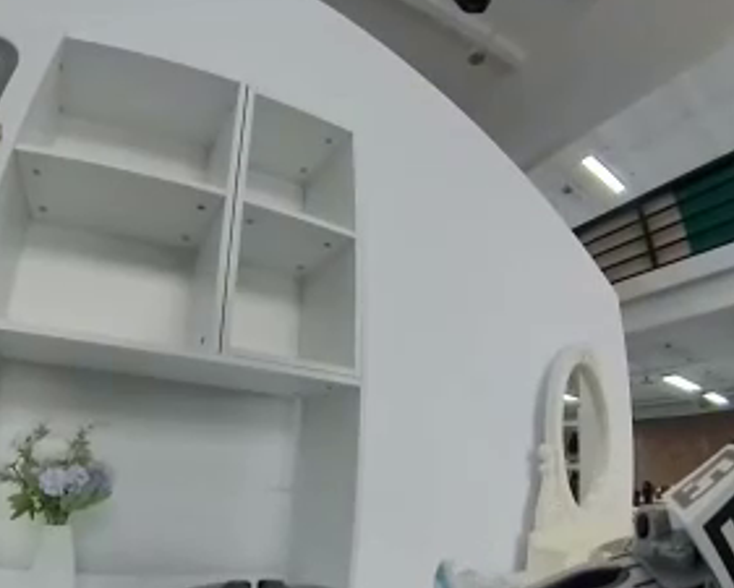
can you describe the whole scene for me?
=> a white wall unit with open, empty compartments fills the left side, with a vase of flowers in the space below. to the right there's a cream oval mirror against a plain white wall, and some grey and black equipment in the bottom corner. beyond the wall you can see a big indoor space with ceiling lights and a railing higher up.
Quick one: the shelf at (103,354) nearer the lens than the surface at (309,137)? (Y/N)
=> Y
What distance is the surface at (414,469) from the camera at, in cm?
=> 102.8 cm
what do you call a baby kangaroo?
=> a joey
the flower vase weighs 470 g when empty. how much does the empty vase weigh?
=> the empty vase weighs 470 g.
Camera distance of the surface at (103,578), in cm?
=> 51.0 cm
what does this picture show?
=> it shows an empty white shelving unit with a vase of flowers beneath it and an oval mirror off to the right, inside a large building.
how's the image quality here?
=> it's a bit soft and low in detail, with some wide-angle bending of straight lines.
